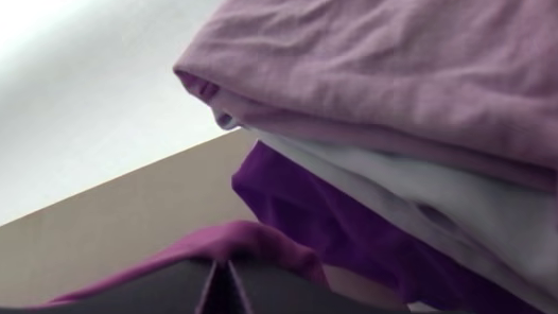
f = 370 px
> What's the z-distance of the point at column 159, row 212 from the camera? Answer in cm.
I'd say 31.0 cm.
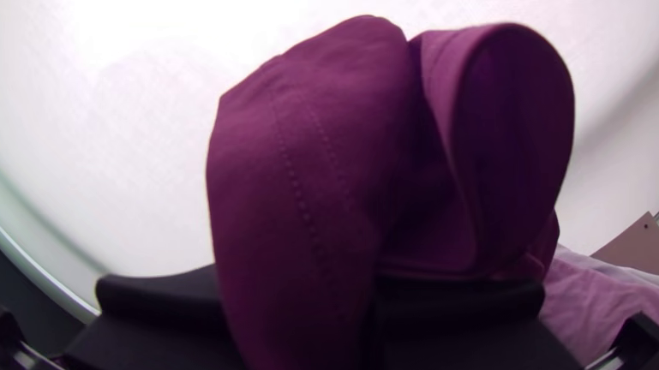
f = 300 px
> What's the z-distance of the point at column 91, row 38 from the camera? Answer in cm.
I'd say 23.9 cm.
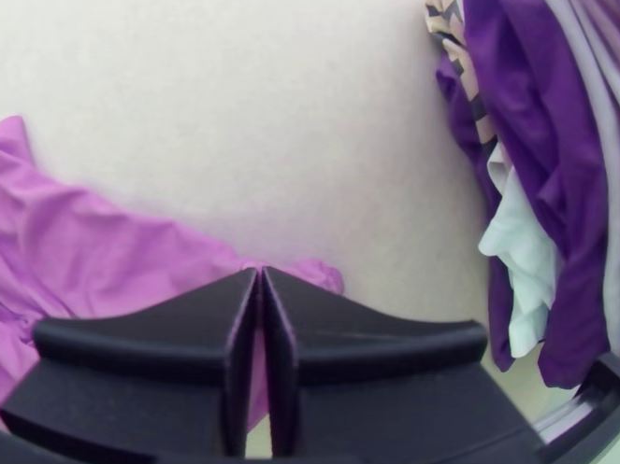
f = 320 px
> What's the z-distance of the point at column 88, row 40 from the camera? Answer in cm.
I'd say 13.9 cm.
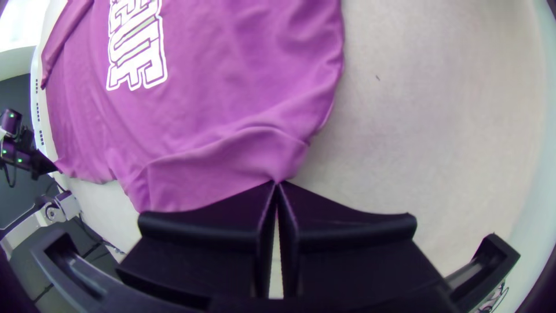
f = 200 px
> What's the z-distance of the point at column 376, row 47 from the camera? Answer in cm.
I'd say 10.6 cm.
